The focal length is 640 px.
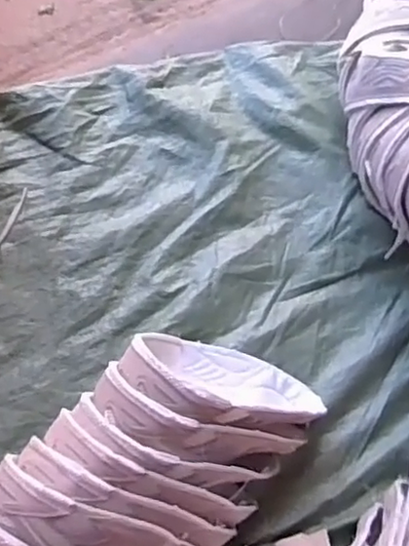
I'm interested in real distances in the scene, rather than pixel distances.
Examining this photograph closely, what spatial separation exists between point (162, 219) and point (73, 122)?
18.0 centimetres

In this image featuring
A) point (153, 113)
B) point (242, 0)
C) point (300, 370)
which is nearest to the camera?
point (300, 370)

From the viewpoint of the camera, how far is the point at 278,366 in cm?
78.7

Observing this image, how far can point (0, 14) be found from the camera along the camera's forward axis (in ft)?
3.11

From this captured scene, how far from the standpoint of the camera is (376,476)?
758mm

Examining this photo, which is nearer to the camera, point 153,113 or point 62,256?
point 62,256

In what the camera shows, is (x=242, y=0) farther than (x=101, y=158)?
Yes

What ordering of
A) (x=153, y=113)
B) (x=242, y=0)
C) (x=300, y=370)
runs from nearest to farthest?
(x=300, y=370)
(x=153, y=113)
(x=242, y=0)

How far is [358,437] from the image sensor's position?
0.77 meters

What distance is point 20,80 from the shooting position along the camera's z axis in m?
0.92

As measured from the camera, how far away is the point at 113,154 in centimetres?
86.0

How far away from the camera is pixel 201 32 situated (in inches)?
38.13

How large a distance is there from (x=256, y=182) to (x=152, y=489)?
44.1 cm

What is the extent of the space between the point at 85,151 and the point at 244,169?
0.704ft

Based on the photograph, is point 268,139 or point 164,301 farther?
point 268,139

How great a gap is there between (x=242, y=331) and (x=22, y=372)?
0.27 m

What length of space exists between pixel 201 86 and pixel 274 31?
0.503 feet

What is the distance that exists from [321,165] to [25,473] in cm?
55.1

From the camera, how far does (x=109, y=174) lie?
2.781ft

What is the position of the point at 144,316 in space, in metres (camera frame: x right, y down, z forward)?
(-0.074, 0.054, 0.779)

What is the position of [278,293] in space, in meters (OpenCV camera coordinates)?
(0.093, 0.027, 0.825)

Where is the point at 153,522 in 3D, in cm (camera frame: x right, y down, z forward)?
(-4.8, 23.1, 58.3)

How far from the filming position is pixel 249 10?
988mm
